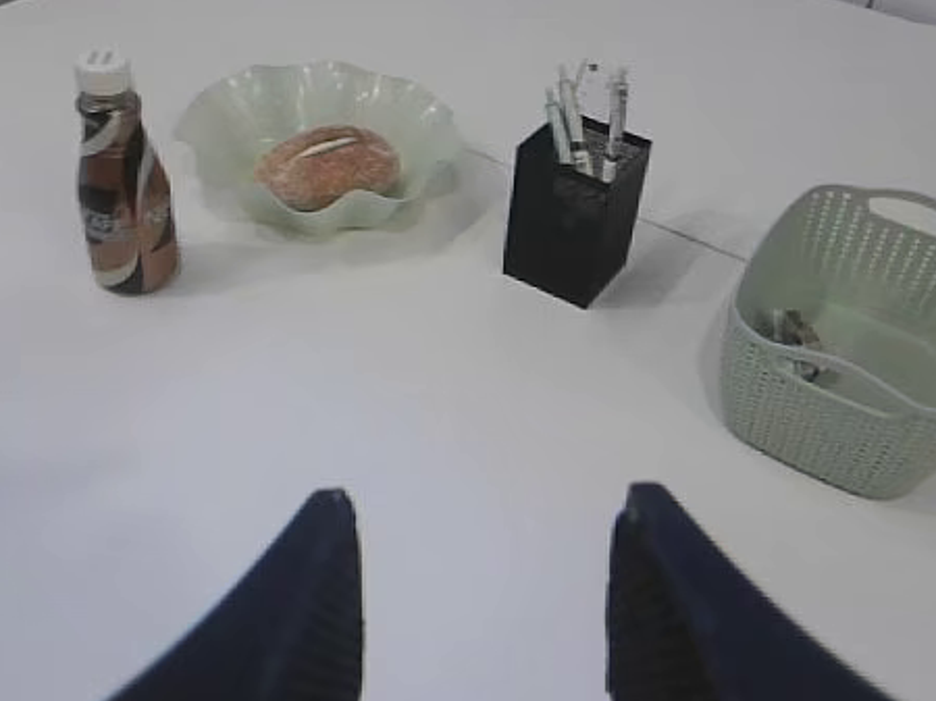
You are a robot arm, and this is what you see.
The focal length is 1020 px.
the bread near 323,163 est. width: 0.056 m
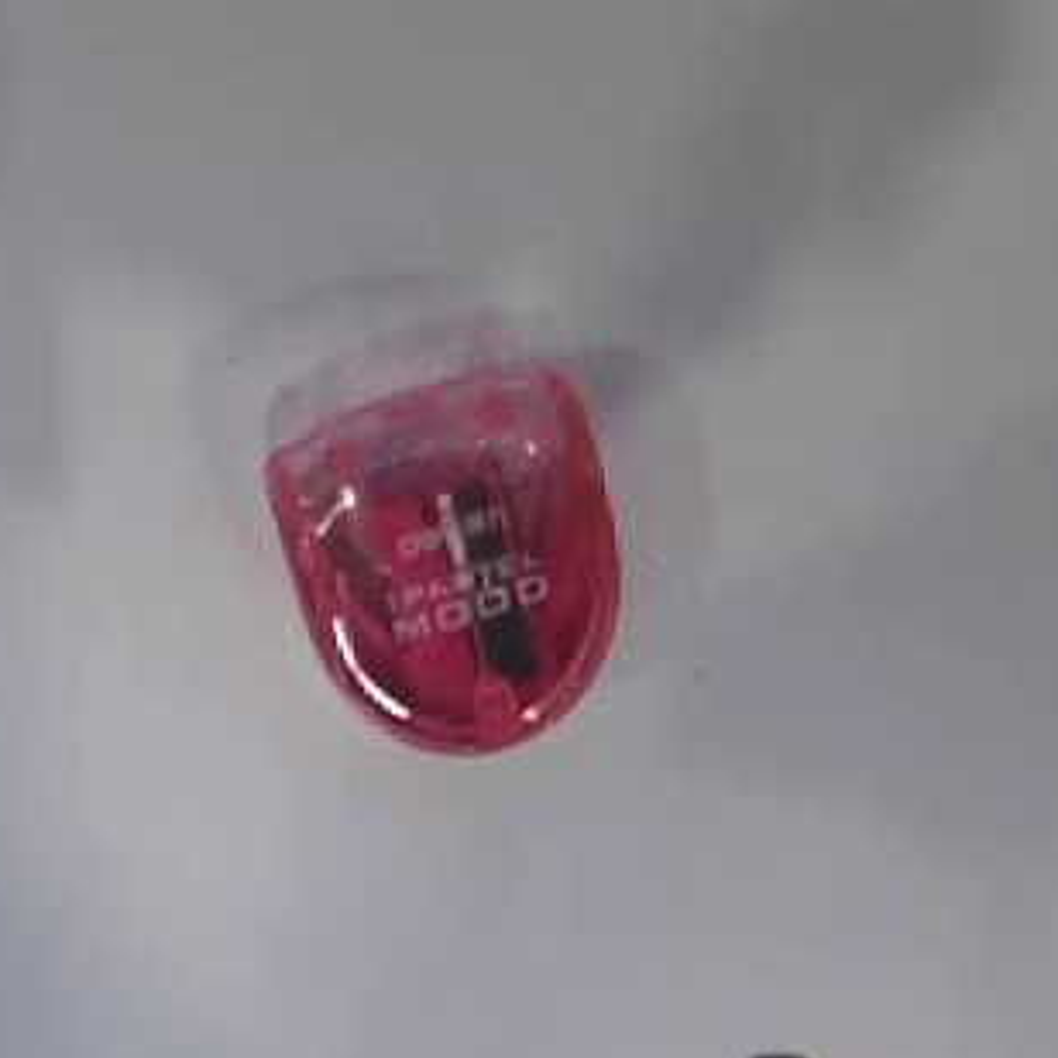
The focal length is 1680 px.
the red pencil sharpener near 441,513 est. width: 0.035 m
